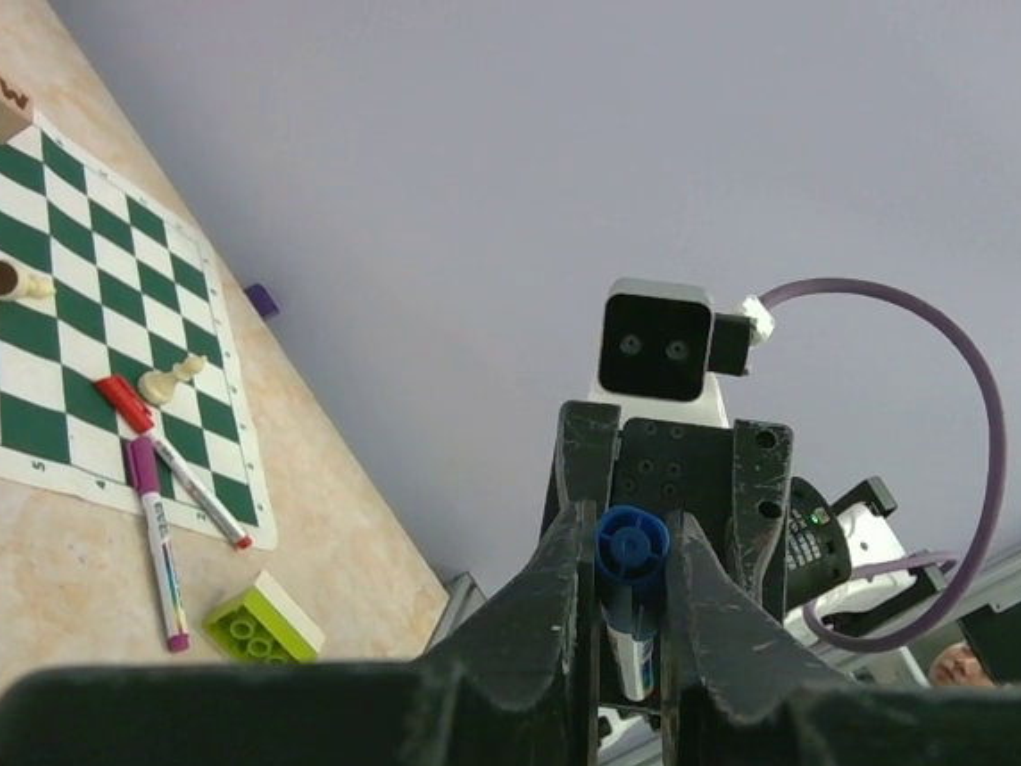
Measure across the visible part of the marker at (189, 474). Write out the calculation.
True size ≈ 13.9 cm
Edges: (107, 379), (251, 545)
Size in the image = √((251 − 107)² + (545 − 379)²) = 220 px
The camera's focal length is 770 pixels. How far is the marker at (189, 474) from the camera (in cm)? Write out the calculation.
Distance = focal length × true size ÷ size in the image = 770 × 13.9 ÷ 220 = 48.6 cm
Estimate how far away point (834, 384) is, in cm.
80.8
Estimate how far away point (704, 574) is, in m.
0.111
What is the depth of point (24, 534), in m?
0.385
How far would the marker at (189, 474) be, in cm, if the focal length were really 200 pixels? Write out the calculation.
Distance = focal length × true size ÷ size in the image = 200 × 13.9 ÷ 220 = 12.6 cm
